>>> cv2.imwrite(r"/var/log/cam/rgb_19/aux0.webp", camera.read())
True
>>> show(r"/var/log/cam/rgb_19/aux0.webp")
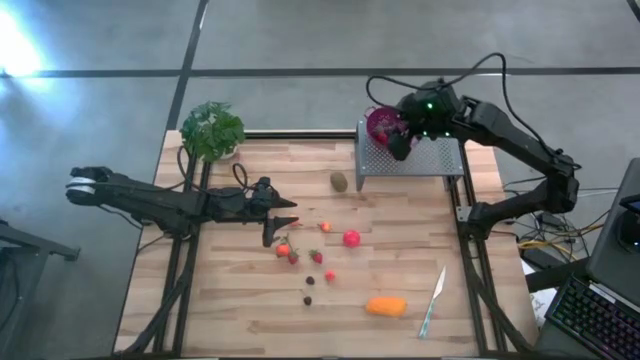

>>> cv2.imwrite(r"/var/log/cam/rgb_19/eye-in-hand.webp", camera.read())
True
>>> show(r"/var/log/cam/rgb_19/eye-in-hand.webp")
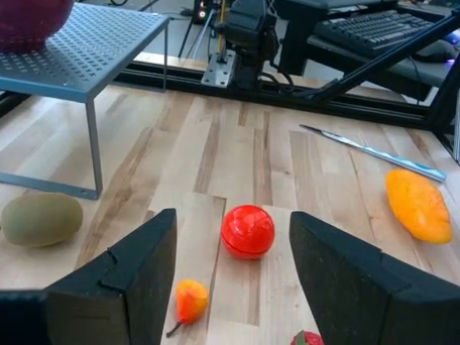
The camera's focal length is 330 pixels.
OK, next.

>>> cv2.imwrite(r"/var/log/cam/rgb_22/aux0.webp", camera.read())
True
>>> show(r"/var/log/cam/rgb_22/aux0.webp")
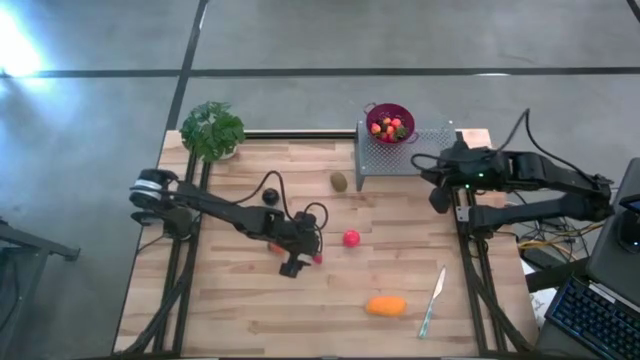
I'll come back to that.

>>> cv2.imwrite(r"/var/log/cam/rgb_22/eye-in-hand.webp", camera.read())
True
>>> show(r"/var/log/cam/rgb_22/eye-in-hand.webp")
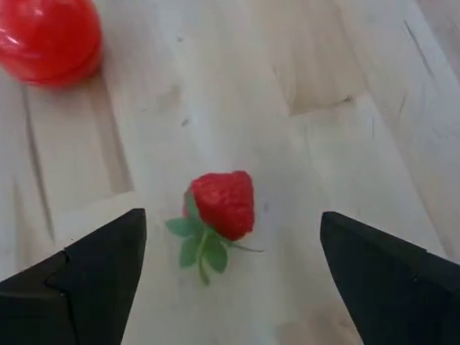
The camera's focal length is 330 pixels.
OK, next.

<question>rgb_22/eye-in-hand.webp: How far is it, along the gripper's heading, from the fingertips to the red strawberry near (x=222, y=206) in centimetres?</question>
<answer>2.1</answer>
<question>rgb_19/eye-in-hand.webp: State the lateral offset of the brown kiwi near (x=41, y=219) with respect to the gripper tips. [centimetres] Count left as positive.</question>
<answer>+15.8</answer>
